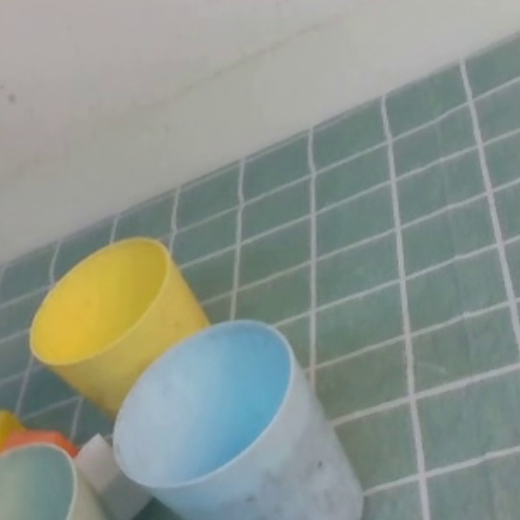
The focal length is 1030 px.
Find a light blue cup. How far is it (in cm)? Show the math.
Location: (221, 431)
Edge pixels: (163, 501), (323, 416)
Apparent span = √((323 − 163)² + (501 − 416)²) = 181 px
Physical span ≈ 7.0 cm
Distance = focal length × physical span / apparent span = 1030 × 7.0 / 181 = 39.8 cm
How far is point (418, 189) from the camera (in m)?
0.56
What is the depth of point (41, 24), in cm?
62.7
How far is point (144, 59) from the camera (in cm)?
63.7
